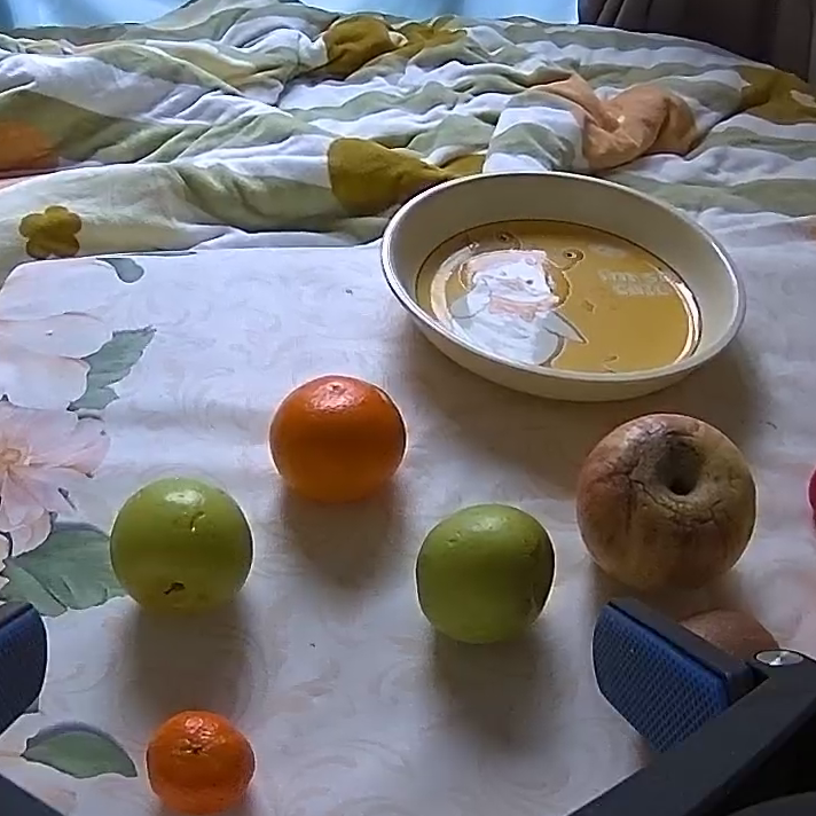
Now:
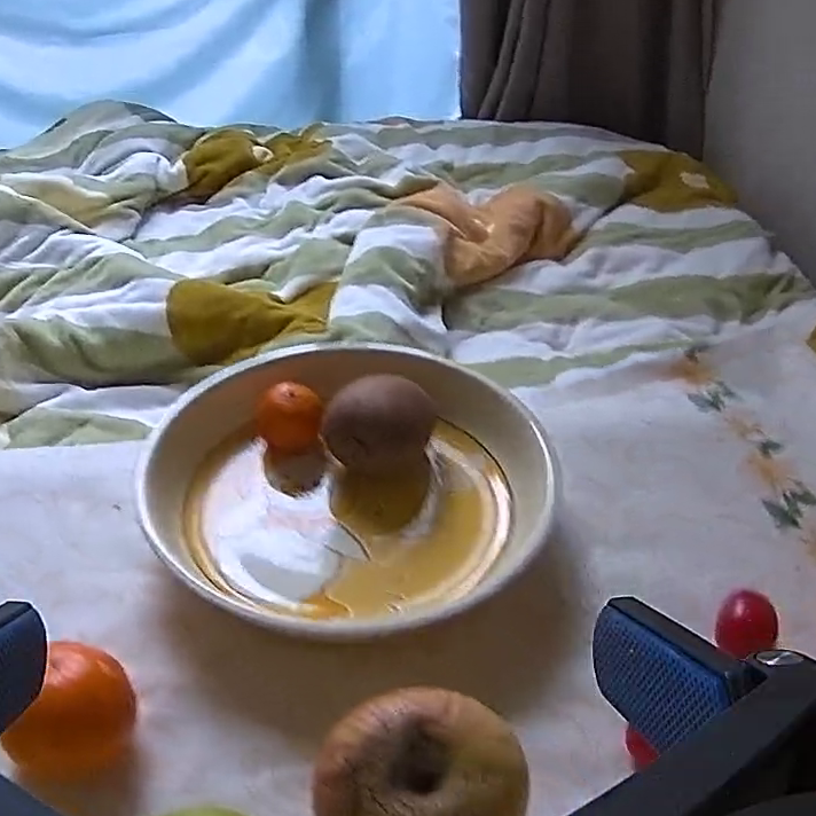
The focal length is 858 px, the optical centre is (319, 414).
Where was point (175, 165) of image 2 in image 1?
[316, 42]
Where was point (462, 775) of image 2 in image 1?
[710, 477]
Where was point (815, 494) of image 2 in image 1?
out of view
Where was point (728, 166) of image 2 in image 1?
out of view
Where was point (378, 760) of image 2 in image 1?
[645, 459]
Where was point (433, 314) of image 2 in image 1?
hidden
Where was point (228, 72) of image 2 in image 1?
out of view
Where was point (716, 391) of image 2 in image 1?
out of view
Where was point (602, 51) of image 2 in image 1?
out of view
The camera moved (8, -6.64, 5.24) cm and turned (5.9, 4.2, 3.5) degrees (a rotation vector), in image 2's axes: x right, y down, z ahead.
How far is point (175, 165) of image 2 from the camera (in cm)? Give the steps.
In image 1: (316, 42)
Lens distortion: too large to triangulate
Estimated depth ≈ 116.2 cm
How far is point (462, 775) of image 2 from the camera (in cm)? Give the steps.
In image 1: (710, 477)
Lens distortion: too large to triangulate
Estimated depth ≈ 24.6 cm
